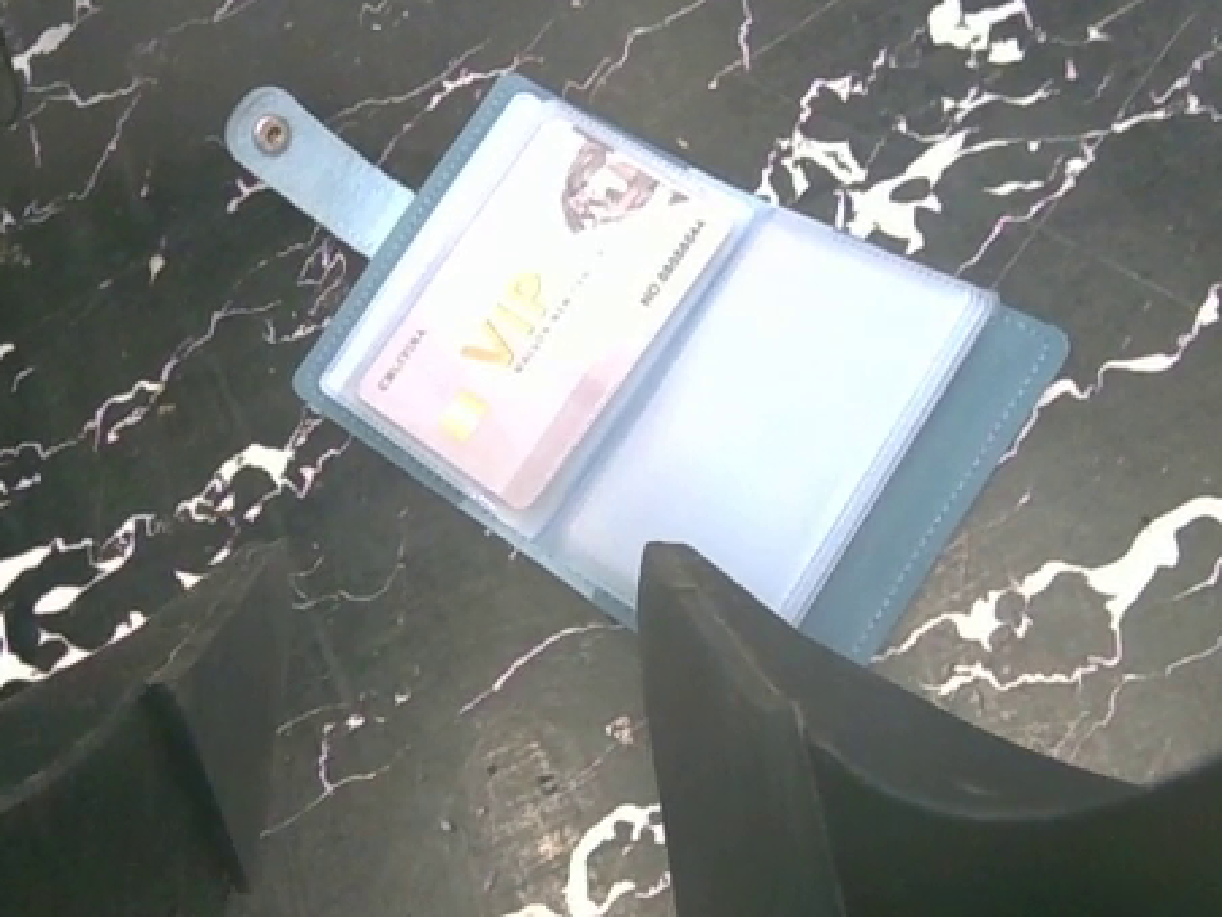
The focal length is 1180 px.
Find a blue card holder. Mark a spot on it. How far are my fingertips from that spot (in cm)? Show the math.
Where the fingertips would meet: pixel (463, 565), depth ≈ 14.9 cm
Blue card holder: pixel (823, 504), depth ≈ 24.4 cm
Forward = object depth − fingertip depth = 24.4 − 14.9 = 9.5 cm
Right of the fingertips ≈ 7.4 cm
Down from the fingertips ≈ 0.0 cm
Straight-line distance = √(forward² + right² + down²) = √(9.5² + 7.4² + 0.0²) = 12.0 cm
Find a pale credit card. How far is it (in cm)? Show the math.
Location: (566, 274)
Opposite edges: (435, 457), (648, 163)
Size in pixels = √((648 − 435)² + (457 − 163)²) = 363 px
Actual size ≈ 8.9 cm
Distance = focal length × actual size ÷ size in pixels = 1180 × 8.9 ÷ 363 = 28.9 cm
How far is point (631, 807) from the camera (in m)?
0.264
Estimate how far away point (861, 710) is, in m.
0.087
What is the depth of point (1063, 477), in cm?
25.4
